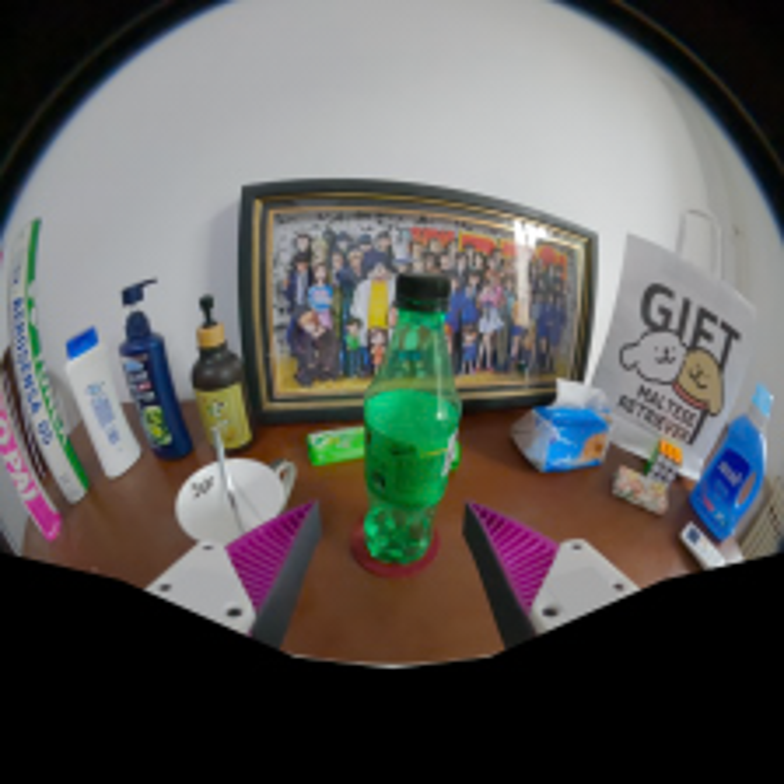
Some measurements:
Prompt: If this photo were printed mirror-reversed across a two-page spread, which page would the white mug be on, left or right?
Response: right

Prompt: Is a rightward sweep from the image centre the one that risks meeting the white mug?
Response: no

